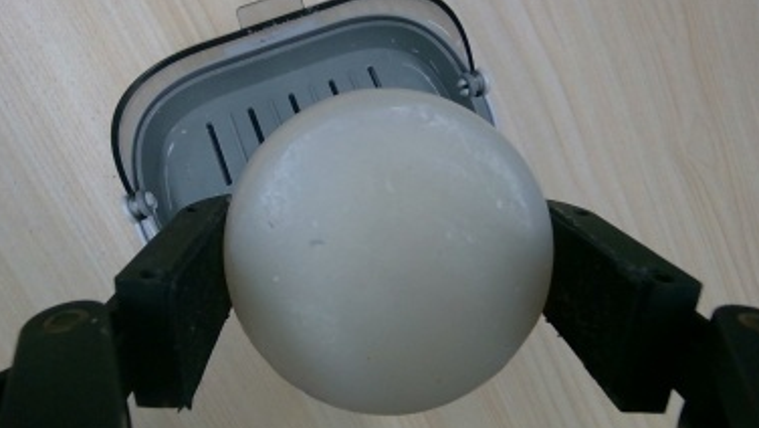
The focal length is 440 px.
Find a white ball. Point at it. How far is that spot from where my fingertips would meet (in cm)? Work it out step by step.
Where the fingertips would meet: at (377, 223), depth ≈ 11.2 cm
White ball: at (388, 245), depth ≈ 7.7 cm
Forward = object depth - fingertip depth = 7.7 - 11.2 = -3.5 cm
Right of the fingertips ≈ -0.1 cm
Down from the fingertips ≈ 0.2 cm
Total distance = sqrt(forward^2 + right^2 + down^2) = sqrt((-3.5)^2 + (-0.1)^2 + 0.2^2) = 3.5 cm
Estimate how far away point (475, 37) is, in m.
0.204
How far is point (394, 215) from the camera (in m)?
0.076
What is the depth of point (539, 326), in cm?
22.0
